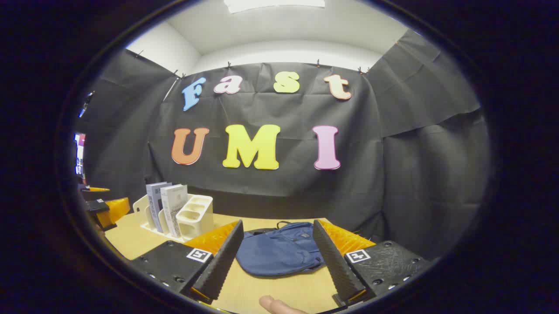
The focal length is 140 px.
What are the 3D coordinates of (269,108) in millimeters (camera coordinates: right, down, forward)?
(-46, -462, 865)

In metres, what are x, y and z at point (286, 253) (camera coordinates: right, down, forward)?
(0.031, 0.296, 0.380)

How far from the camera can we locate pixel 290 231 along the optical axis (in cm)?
54.9

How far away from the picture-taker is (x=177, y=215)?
0.38 m

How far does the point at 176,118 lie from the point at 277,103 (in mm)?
773

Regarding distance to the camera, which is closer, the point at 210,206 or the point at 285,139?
the point at 210,206

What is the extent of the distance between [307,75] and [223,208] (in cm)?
125.7

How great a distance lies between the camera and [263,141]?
0.84m

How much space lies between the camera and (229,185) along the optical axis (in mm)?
831

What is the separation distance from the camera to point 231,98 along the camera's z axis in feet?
2.87

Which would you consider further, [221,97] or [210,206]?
[221,97]

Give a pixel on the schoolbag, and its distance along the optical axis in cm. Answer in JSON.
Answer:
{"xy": [279, 250], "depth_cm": 39.4}

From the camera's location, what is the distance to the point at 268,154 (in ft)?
2.73

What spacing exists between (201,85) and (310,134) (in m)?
1.01

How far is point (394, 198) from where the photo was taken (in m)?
0.63

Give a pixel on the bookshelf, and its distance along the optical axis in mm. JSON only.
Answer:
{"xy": [194, 213], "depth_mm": 453}

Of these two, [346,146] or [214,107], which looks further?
[214,107]

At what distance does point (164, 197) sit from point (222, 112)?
2.497 ft

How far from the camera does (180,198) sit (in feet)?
1.53

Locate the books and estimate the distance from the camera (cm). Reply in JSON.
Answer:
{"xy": [168, 207], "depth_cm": 36.7}
